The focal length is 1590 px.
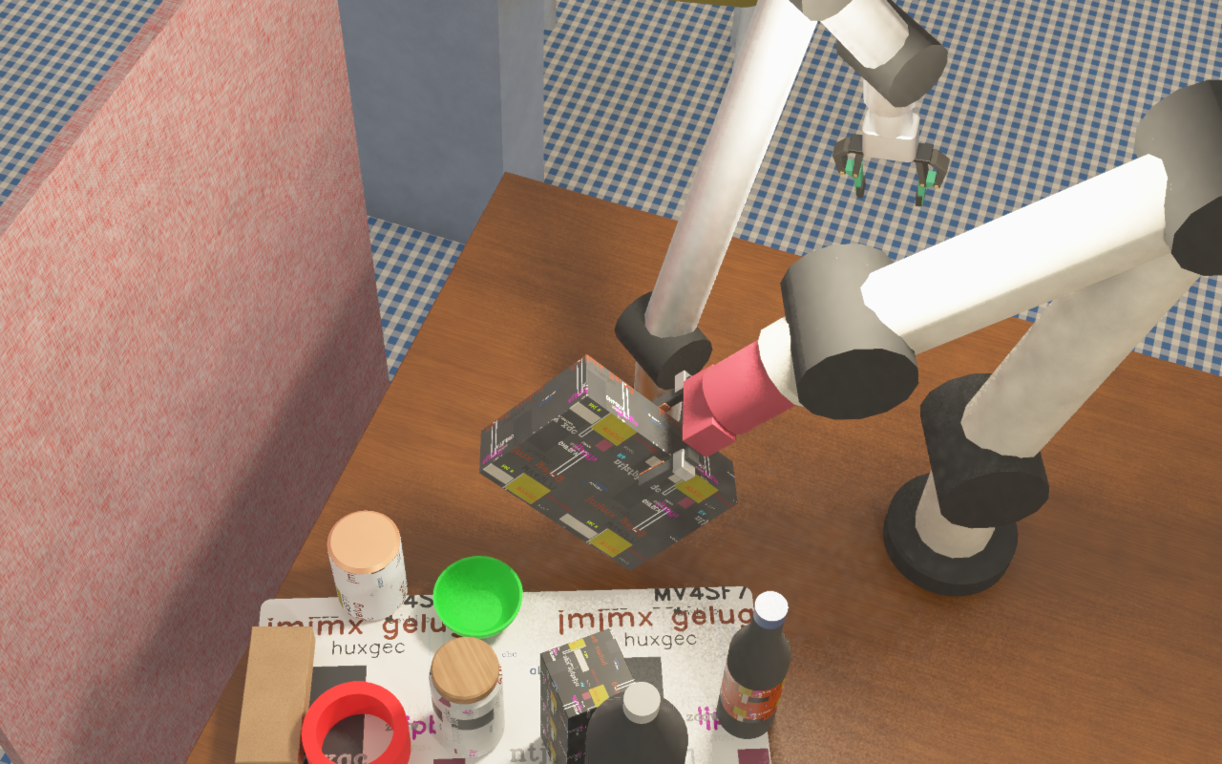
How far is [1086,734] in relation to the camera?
163.3 cm

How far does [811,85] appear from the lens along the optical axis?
3122 millimetres

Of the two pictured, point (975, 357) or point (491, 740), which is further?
point (975, 357)

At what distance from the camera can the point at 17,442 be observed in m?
1.527

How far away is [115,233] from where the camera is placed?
62.61 inches

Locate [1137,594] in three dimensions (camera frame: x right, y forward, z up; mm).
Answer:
(574, 1731, -231)

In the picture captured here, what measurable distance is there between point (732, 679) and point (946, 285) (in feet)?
1.454

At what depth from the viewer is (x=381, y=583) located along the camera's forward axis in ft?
5.314

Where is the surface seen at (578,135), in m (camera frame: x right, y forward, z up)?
(-0.063, 3.022, 0.469)

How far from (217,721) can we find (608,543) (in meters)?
0.435

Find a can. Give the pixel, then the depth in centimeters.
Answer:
(368, 564), 159.5 centimeters

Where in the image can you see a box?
(578,691)

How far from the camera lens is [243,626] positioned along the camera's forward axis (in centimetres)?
227.3

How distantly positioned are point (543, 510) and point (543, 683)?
0.613 ft

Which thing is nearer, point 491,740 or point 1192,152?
point 1192,152

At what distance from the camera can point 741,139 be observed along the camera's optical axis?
1472mm

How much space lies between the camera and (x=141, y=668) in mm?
1969

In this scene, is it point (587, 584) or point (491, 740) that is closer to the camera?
point (491, 740)

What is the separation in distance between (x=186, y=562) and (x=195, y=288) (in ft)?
1.302
